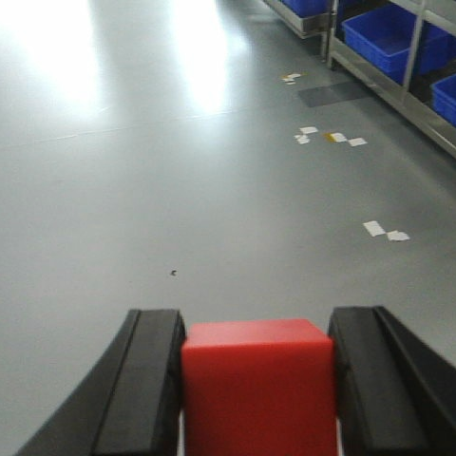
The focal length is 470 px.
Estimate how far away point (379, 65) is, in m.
2.041
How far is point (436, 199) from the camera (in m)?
1.703
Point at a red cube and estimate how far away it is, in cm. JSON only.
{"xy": [259, 382], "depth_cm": 10.4}
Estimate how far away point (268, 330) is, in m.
0.112
